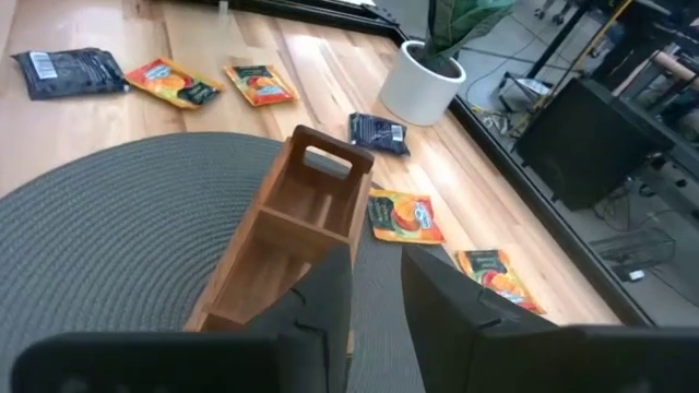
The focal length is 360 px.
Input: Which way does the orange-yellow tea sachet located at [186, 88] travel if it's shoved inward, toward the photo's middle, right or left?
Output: Right
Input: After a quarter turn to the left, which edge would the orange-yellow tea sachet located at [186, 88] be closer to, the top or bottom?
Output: Bottom
